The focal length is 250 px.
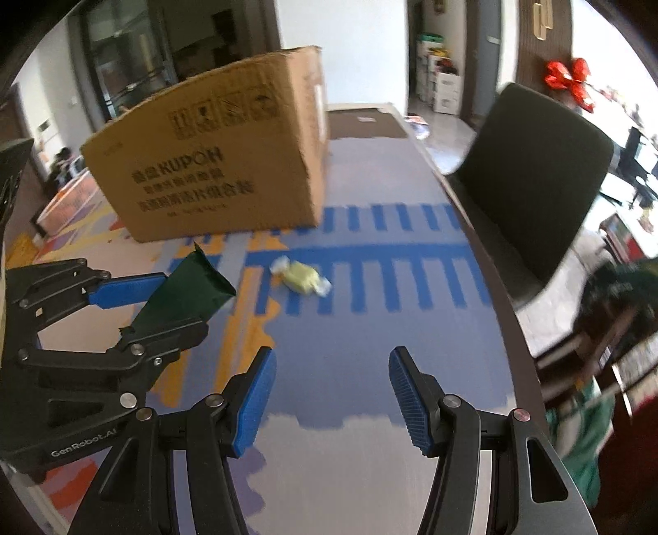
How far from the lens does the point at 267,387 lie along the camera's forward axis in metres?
0.102

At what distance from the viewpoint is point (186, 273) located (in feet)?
0.438

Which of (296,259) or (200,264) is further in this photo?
(296,259)

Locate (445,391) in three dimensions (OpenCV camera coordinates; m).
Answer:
(0.067, 0.064, 0.131)

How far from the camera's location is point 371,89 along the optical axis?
3.280 ft

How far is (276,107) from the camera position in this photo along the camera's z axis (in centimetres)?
12.7

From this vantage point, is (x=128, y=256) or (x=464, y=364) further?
(x=128, y=256)

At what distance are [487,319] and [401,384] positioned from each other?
0.101 m

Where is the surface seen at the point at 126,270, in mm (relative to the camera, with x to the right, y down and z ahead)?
(-237, -15, 220)

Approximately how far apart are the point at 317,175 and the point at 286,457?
0.697ft

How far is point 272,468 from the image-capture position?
4.45 inches

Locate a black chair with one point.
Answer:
(547, 173)

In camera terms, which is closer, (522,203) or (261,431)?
(261,431)

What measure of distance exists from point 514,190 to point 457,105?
315.1 cm

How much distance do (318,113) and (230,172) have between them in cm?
9.8

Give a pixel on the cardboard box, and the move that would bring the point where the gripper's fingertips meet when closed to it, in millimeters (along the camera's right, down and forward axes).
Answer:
(214, 152), offset (-88, -132, 24)

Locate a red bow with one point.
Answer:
(568, 76)

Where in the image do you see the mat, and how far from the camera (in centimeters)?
(350, 350), 15.4 centimeters

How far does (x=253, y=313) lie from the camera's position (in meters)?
0.176

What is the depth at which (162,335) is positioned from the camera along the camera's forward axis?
10.0 centimetres

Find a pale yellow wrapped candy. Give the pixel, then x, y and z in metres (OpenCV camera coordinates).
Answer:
(301, 277), at (-0.022, -0.004, 0.177)

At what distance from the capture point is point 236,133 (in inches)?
5.58
